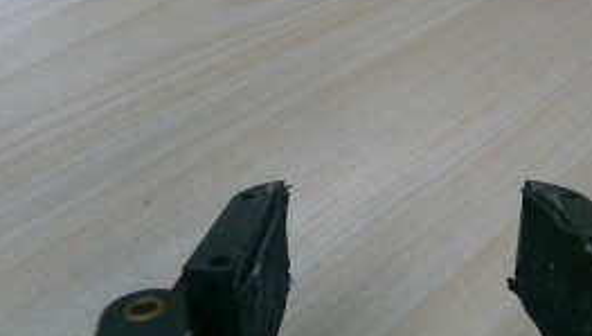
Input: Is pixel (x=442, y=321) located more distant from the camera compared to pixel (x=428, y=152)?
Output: No.
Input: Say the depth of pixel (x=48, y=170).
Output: It's roughly 15.6 centimeters from the lens.
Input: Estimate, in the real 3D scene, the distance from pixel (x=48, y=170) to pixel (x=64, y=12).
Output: Somewhere around 6.5 centimeters.
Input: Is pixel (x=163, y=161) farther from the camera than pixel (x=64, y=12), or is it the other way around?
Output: Pixel (x=64, y=12), it's more distant.
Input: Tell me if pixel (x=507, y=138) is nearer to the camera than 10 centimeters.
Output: No.
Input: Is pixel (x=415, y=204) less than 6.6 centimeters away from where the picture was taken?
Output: No.
